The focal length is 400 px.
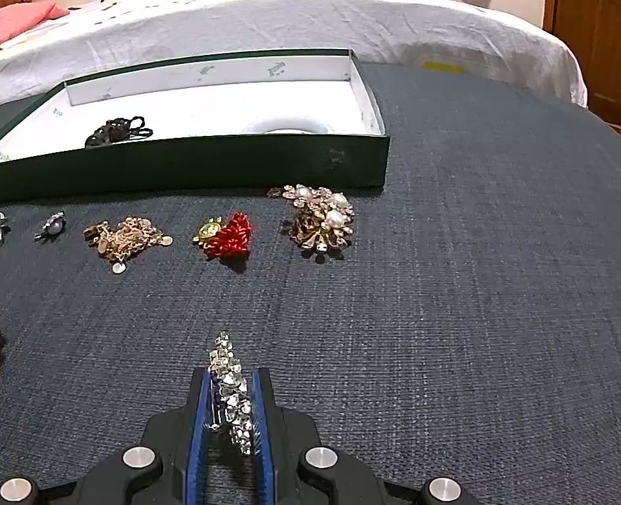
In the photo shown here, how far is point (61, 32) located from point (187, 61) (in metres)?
0.587

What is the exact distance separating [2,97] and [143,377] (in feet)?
2.574

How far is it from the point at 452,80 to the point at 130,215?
43.8 cm

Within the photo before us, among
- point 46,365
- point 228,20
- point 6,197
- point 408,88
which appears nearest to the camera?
point 46,365

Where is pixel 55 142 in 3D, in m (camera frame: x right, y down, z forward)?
(-0.235, -0.111, 0.312)

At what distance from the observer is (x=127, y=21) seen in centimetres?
53.7

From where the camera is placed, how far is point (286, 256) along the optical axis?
19.3cm

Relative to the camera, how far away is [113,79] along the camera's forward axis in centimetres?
37.6

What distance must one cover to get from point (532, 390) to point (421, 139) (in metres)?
0.214

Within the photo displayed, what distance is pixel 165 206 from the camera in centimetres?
22.5

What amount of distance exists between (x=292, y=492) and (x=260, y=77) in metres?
0.390

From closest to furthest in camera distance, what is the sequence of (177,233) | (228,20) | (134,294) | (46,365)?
(46,365)
(134,294)
(177,233)
(228,20)

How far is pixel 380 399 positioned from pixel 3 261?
224 mm

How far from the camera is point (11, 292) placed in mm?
171

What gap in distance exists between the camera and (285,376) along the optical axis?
0.144m

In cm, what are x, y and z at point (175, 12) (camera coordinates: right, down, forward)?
(-19.3, -38.9, 52.8)

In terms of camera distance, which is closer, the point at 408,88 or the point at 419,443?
the point at 419,443

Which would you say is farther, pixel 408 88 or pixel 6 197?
pixel 408 88

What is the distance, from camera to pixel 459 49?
1.735ft

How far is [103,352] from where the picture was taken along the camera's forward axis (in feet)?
0.484

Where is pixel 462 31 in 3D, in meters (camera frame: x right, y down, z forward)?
(0.248, -0.335, 0.513)

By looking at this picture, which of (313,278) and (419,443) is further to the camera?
(313,278)

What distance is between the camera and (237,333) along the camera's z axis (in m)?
0.158
